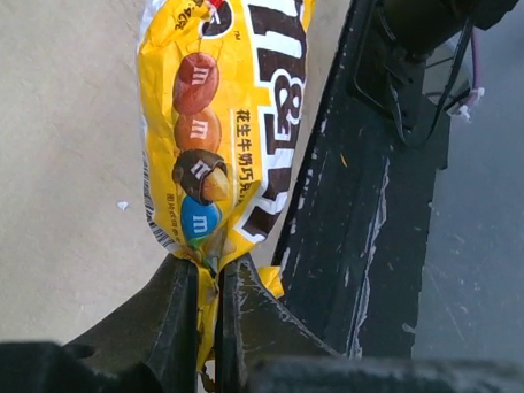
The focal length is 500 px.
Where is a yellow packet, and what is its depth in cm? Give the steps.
Location: (226, 17)
Endpoints: (143, 144), (291, 165)
Size in the image = sqrt((291 - 143)^2 + (165 - 144)^2) = 149 px
Physical size ≈ 3.6 cm
Depth = focal length * physical size / size in the image = 500 * 3.6 / 149 = 12.1 cm
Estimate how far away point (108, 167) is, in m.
0.272
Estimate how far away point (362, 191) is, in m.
0.358
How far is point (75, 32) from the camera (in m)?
0.290
